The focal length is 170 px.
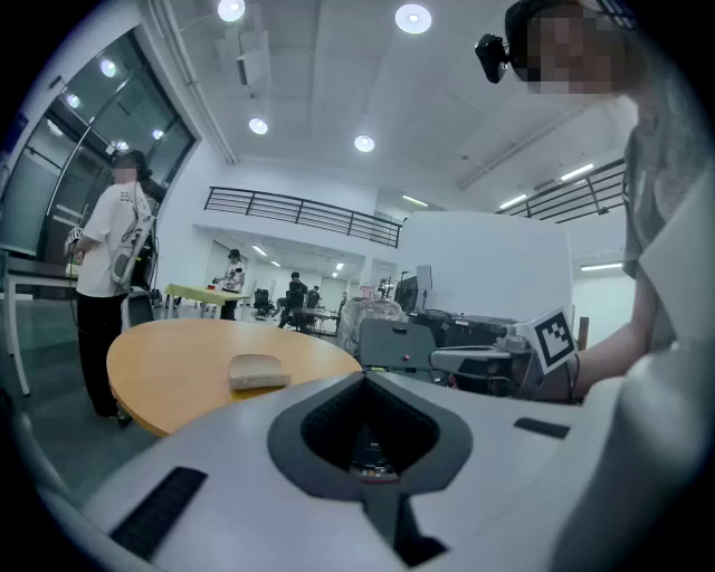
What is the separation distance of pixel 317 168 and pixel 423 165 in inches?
133.80

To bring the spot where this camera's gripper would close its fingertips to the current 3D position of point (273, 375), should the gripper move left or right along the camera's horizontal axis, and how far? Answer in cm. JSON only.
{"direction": "left", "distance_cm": 23.2}

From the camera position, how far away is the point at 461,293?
2.277 m

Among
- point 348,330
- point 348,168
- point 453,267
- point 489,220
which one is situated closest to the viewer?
point 348,330

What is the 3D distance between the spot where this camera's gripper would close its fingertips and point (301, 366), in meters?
0.610

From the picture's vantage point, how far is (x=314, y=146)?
163.03 inches

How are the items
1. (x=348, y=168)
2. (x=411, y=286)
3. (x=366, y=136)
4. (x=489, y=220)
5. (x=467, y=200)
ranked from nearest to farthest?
(x=489, y=220), (x=411, y=286), (x=366, y=136), (x=348, y=168), (x=467, y=200)

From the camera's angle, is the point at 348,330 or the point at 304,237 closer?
the point at 348,330

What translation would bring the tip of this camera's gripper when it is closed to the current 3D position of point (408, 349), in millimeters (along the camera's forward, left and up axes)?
(848, -284, -319)

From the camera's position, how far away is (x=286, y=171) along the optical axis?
180.51 inches

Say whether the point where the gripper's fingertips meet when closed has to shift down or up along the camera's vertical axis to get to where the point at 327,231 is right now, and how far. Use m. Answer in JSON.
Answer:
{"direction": "up", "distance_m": 1.594}

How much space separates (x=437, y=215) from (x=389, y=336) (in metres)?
3.249

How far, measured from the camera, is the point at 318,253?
503.3 centimetres

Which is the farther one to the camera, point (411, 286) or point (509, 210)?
point (509, 210)

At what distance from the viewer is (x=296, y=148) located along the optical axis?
13.592 ft

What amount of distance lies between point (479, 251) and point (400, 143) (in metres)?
4.089

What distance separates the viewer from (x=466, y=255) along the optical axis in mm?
2335

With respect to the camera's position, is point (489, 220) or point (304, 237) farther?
point (304, 237)

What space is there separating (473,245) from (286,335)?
8.727ft

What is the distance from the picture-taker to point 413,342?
100.8 centimetres

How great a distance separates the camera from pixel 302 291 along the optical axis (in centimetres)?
334.3

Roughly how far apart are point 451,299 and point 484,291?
571mm

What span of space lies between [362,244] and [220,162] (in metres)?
5.617

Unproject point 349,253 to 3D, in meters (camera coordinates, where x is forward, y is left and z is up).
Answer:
(4.600, 0.292, 0.945)

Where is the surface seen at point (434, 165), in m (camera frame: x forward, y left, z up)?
(4.437, -2.364, 3.867)

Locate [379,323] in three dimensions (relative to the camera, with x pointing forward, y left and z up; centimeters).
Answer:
(108.3, -12.8, -23.8)

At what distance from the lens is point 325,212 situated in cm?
456.9
